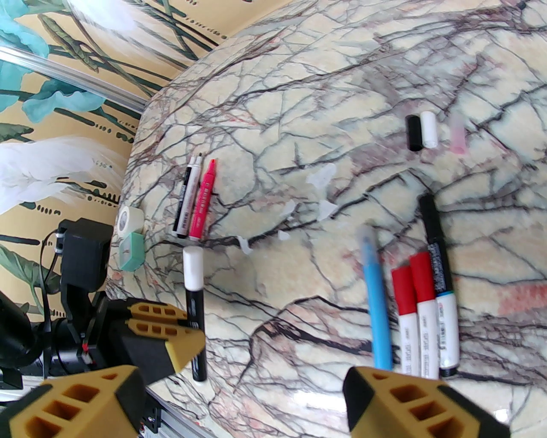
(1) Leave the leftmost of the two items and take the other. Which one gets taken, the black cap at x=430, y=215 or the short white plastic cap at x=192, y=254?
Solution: the black cap
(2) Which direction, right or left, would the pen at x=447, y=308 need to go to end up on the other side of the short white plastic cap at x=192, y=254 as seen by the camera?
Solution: left
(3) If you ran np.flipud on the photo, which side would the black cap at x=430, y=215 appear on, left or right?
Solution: right
